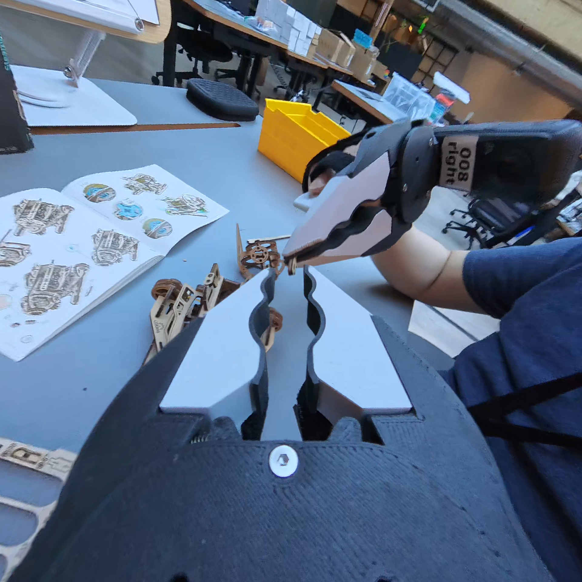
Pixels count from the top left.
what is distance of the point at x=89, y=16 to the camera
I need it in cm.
29 centimetres.
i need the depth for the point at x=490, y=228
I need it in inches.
115 inches.
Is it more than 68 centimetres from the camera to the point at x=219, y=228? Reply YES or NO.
NO.
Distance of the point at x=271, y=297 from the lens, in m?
0.13 metres.
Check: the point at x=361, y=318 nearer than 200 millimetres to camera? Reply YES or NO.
YES.
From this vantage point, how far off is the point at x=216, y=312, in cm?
10 centimetres.
